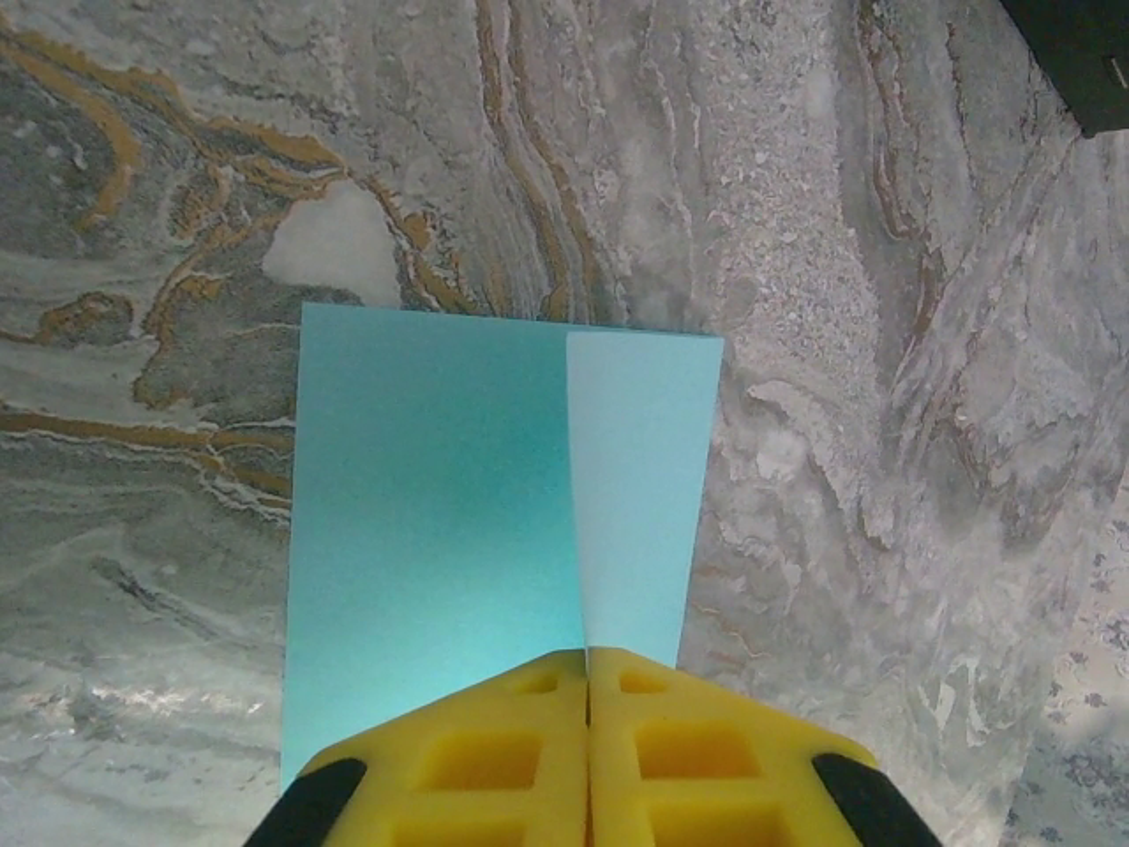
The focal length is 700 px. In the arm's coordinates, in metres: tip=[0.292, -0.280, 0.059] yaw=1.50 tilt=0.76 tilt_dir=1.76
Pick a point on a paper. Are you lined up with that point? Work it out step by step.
Paper: pixel (441, 494)
Spot straight below the gripper: (430, 579)
Offset right in the picture ≈ 0.004 m
Offset up in the picture ≈ 0.015 m
Picture right, in the arm's axes = (cos(yaw), sin(yaw)) = (cos(1.50), sin(1.50)) = (0.071, 0.997)
Picture up, in the arm's axes = (-sin(yaw), cos(yaw)) = (-0.997, 0.071)
Move = offset right · picture right + offset up · picture up = 0.004 · (0.071, 0.997) + 0.015 · (-0.997, 0.071) = (-0.015, 0.005) m
Target = tip + move = (0.292, -0.280) + (-0.015, 0.005) = (0.277, -0.275) m
Distance to move = √((-0.015)² + 0.005²) = 0.016 m
Lined up (within 0.02 m)? 0.016 < 0.02, so yes
